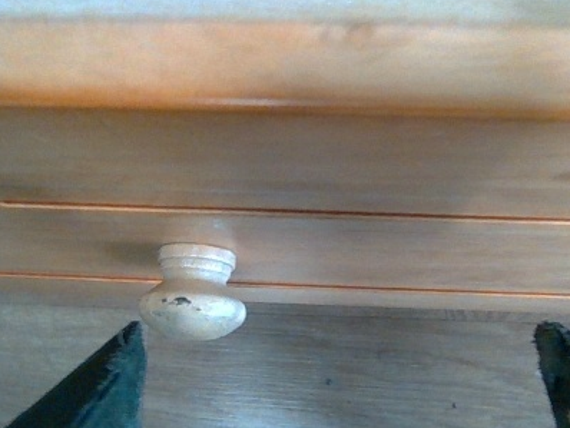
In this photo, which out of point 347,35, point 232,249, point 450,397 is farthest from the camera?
point 450,397

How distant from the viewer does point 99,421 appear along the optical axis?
0.08 meters

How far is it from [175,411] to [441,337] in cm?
23.0

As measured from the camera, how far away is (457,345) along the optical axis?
0.47 metres

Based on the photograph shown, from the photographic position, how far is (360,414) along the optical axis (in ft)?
1.50

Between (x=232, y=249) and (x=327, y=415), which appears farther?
(x=327, y=415)

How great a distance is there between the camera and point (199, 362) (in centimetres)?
48.4

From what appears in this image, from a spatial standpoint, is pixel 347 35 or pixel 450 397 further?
pixel 450 397

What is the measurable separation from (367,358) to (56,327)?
0.27 metres

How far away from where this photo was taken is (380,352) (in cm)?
47.5

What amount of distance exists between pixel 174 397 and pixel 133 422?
1.326 feet

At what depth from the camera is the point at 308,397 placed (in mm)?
466

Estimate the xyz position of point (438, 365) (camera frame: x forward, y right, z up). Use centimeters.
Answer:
(46.8, 12.6, -12.5)

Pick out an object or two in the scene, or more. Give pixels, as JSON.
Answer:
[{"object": "round knob", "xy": [192, 292]}]

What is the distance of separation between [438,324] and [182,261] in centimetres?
38.6

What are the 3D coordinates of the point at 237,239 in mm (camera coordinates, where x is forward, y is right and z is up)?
(136, -11, -6)

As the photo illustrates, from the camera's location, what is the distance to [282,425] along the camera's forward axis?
0.46m

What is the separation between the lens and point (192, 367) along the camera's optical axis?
1.586 ft
